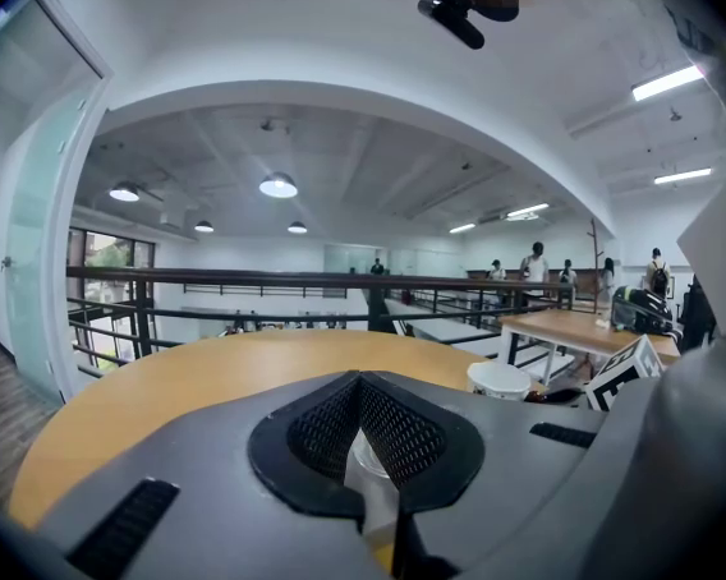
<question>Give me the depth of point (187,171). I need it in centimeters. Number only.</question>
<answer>287.7</answer>
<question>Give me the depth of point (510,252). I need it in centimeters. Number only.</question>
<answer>494.6</answer>
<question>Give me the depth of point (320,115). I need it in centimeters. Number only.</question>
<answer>217.2</answer>
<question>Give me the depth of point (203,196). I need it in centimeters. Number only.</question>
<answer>383.2</answer>
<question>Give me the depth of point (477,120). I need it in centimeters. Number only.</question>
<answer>104.2</answer>
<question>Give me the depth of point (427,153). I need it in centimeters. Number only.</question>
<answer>308.1</answer>
